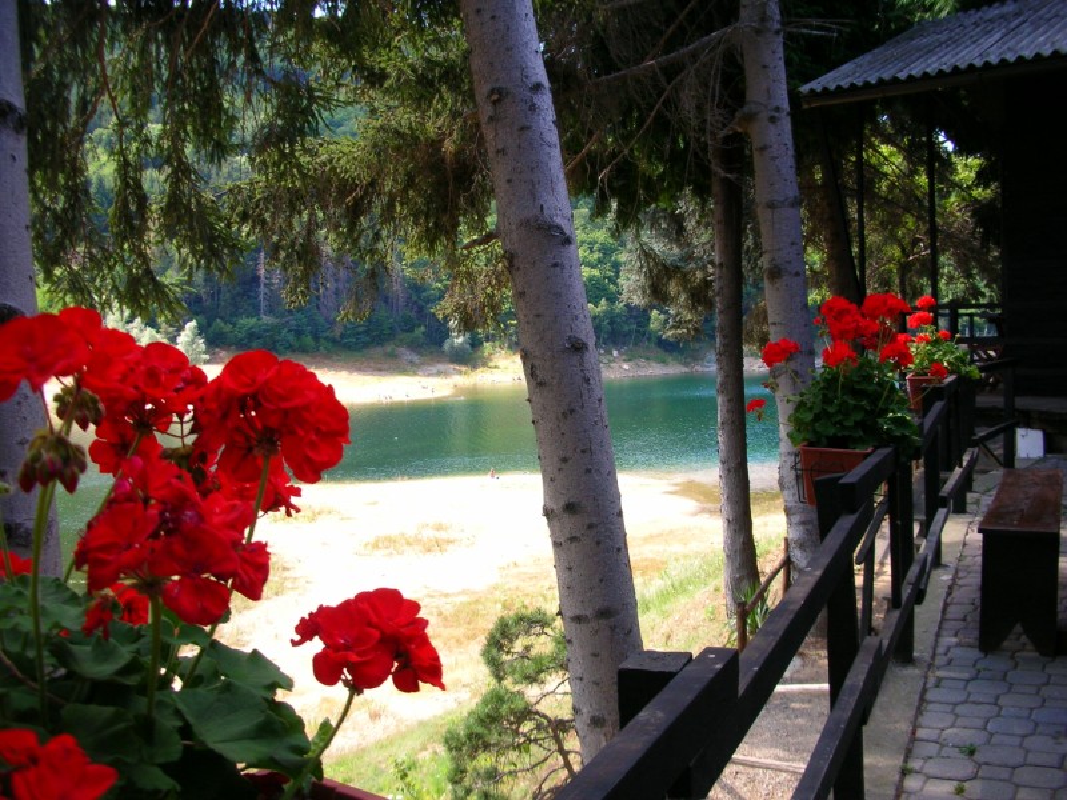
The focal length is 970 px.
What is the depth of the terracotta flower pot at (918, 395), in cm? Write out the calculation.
Opposite edges: (919, 375), (919, 414)
True size ≈ 20.5 cm
Size in pixels = 414 - 375 = 39 px
Depth = focal length × true size / size in pixels = 970 × 20.5 / 39 = 509.9 cm
